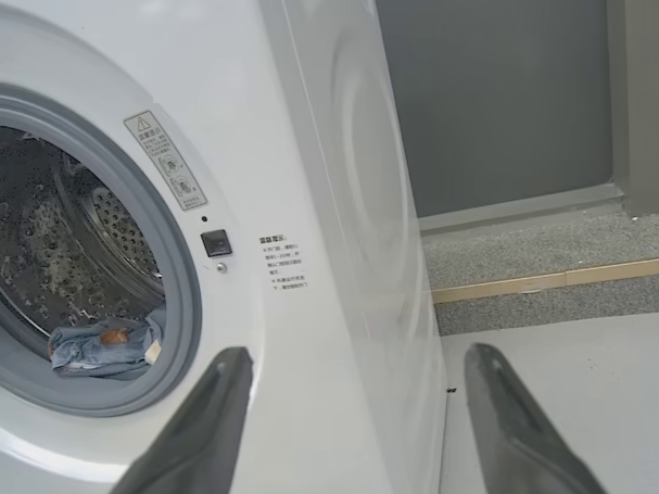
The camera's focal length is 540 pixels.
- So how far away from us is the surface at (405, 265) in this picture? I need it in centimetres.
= 68.1
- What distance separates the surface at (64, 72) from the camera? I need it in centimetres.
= 43.0
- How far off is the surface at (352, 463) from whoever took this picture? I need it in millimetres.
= 491
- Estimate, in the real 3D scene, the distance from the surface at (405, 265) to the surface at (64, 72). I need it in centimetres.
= 42.3
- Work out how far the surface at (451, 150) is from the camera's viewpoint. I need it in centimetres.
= 122.3
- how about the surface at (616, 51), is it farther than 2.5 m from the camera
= Nope
